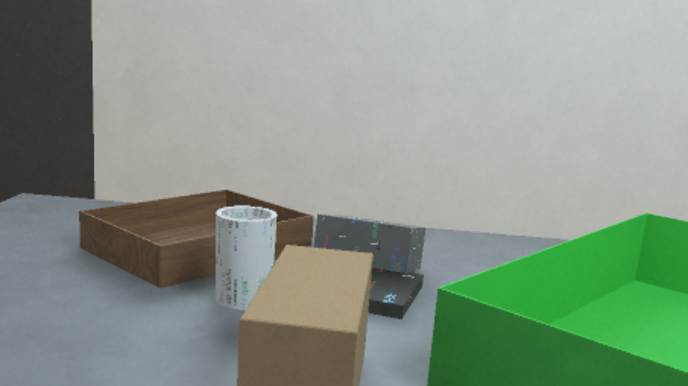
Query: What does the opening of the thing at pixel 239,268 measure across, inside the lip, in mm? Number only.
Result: 44
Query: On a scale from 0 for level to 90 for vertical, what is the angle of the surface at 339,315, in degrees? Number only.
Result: 0
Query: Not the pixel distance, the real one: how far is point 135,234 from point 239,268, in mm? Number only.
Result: 129
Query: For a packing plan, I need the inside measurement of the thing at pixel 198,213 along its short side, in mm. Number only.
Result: 147
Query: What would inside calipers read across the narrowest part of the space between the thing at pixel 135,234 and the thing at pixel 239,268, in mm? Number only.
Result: 41
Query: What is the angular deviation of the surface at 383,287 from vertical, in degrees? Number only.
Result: 90
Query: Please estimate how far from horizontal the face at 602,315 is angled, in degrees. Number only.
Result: 0
